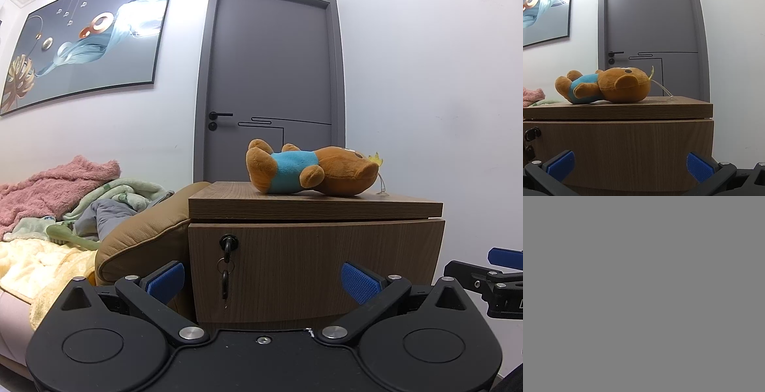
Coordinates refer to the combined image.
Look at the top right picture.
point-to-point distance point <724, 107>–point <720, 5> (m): 0.7
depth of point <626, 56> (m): 1.5
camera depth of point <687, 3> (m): 1.4
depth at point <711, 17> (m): 1.2
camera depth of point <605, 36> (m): 1.4
